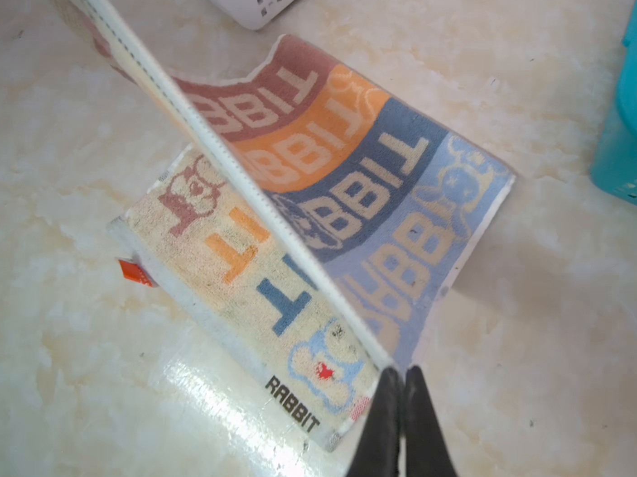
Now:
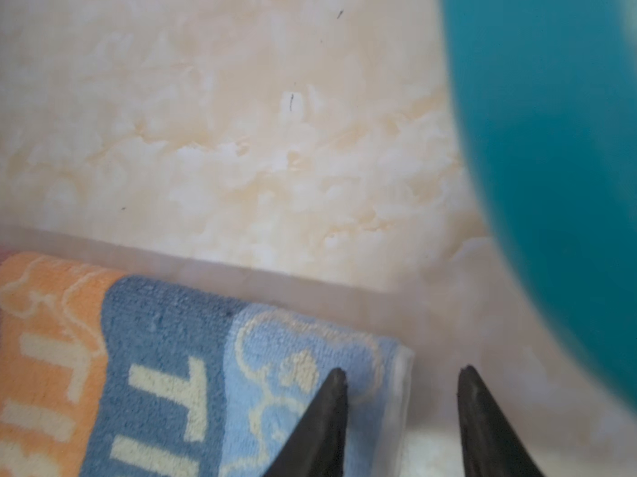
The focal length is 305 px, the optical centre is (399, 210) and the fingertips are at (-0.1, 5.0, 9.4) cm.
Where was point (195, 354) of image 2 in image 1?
[425, 137]
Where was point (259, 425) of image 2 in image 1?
[443, 175]
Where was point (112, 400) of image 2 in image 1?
[368, 142]
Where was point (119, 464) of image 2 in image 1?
[363, 167]
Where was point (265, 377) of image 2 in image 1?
[460, 154]
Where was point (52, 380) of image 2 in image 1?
[338, 123]
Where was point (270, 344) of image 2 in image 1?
[464, 145]
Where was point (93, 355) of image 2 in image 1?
[364, 121]
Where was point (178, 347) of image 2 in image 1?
[416, 132]
